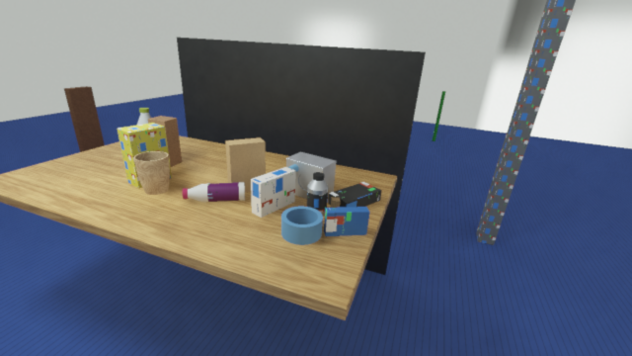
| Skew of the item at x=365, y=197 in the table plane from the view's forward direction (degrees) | 49 |
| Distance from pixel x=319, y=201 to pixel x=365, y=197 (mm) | 155 |
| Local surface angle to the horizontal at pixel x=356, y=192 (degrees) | 0 |
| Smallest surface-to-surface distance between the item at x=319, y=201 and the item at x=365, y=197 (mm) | 33 |
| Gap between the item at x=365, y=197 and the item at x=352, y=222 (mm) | 78 |
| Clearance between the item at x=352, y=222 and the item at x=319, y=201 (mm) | 67 |
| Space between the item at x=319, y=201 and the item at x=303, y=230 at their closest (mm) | 35 |
